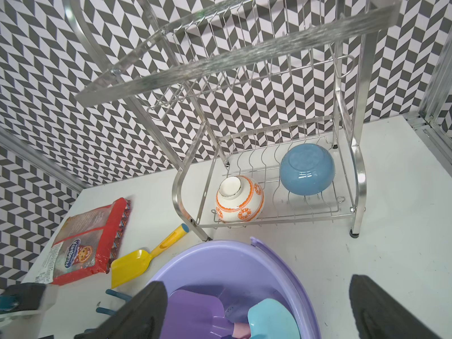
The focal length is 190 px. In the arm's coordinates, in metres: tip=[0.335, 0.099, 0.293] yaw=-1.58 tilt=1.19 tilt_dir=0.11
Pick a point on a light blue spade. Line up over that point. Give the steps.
Light blue spade: at (271, 320)
Where the gripper would land: (288, 323)
Gap right in the image: about -0.022 m
Gap up in the image: about 0.004 m
Image right, in the arm's axes = (cos(yaw), sin(yaw)) = (cos(-1.58), sin(-1.58)) = (-0.009, -1.000)
Image up, in the arm's axes = (-sin(yaw), cos(yaw)) = (1.000, -0.009)
Move = gap right * image right + gap up * image up = -0.022 * (-0.009, -1.000) + 0.004 * (1.000, -0.009) = (0.004, 0.022) m
Target = tip + move = (0.335, 0.099) + (0.004, 0.022) = (0.339, 0.121) m
Length of the move = sqrt(0.004^2 + 0.022^2) = 0.022 m
Lined up before the move (within 0.02 m)? 0.022 >= 0.02, so no
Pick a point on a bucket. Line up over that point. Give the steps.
Bucket: at (234, 271)
Where the gripper would land: (288, 323)
Gap right in the image: about -0.071 m
Gap up in the image: about 0.059 m
Image right, in the arm's axes = (cos(yaw), sin(yaw)) = (cos(-1.58), sin(-1.58)) = (-0.009, -1.000)
Image up, in the arm's axes = (-sin(yaw), cos(yaw)) = (1.000, -0.009)
Move = gap right * image right + gap up * image up = -0.071 * (-0.009, -1.000) + 0.059 * (1.000, -0.009) = (0.060, 0.070) m
Target = tip + move = (0.335, 0.099) + (0.060, 0.070) = (0.395, 0.169) m
Length of the move = sqrt(0.060^2 + 0.070^2) = 0.092 m
Lined up before the move (within 0.02 m)? 0.092 >= 0.02, so no
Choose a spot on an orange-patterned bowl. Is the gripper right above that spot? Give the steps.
Orange-patterned bowl: at (239, 195)
Where the gripper would land: (288, 323)
Gap right in the image: about -0.069 m
Gap up in the image: about 0.189 m
Image right, in the arm's axes = (cos(yaw), sin(yaw)) = (cos(-1.58), sin(-1.58)) = (-0.009, -1.000)
Image up, in the arm's axes = (-sin(yaw), cos(yaw)) = (1.000, -0.009)
Move = gap right * image right + gap up * image up = -0.069 * (-0.009, -1.000) + 0.189 * (1.000, -0.009) = (0.190, 0.067) m
Target = tip + move = (0.335, 0.099) + (0.190, 0.067) = (0.525, 0.166) m
Length of the move = sqrt(0.190^2 + 0.067^2) = 0.201 m
Lined up (within 0.02 m)? 0.201 >= 0.02, so no
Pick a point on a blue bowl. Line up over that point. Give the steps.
Blue bowl: at (307, 165)
Where the gripper would land: (288, 323)
Gap right in the image: about 0.066 m
Gap up in the image: about 0.231 m
Image right, in the arm's axes = (cos(yaw), sin(yaw)) = (cos(-1.58), sin(-1.58)) = (-0.009, -1.000)
Image up, in the arm's axes = (-sin(yaw), cos(yaw)) = (1.000, -0.009)
Move = gap right * image right + gap up * image up = 0.066 * (-0.009, -1.000) + 0.231 * (1.000, -0.009) = (0.230, -0.068) m
Target = tip + move = (0.335, 0.099) + (0.230, -0.068) = (0.565, 0.031) m
Length of the move = sqrt(0.230^2 + (-0.068)^2) = 0.240 m
Lined up before the move (within 0.02 m)? 0.240 >= 0.02, so no
